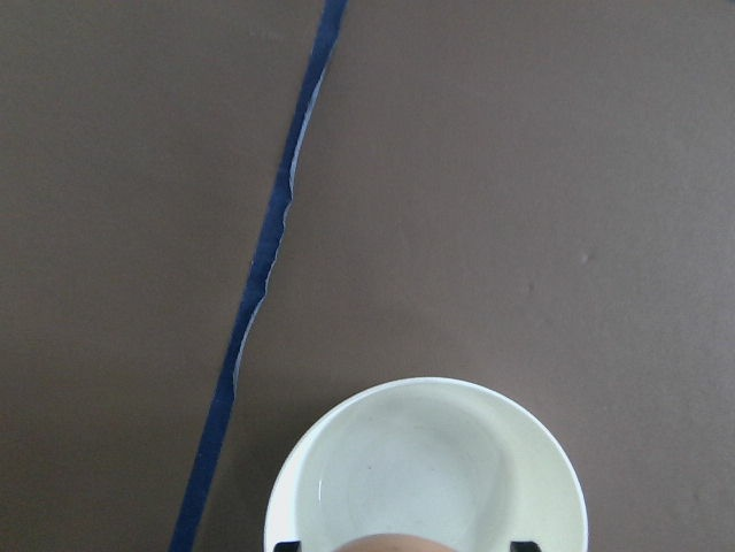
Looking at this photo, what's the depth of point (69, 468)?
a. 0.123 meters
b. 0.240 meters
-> b
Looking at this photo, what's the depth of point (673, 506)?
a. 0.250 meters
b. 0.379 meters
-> a
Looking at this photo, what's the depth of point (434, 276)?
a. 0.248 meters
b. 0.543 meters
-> a
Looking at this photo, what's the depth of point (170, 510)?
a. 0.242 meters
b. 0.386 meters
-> a
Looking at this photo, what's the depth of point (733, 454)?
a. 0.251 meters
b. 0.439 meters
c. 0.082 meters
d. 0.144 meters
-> a
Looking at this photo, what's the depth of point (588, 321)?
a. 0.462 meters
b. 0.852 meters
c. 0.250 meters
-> c
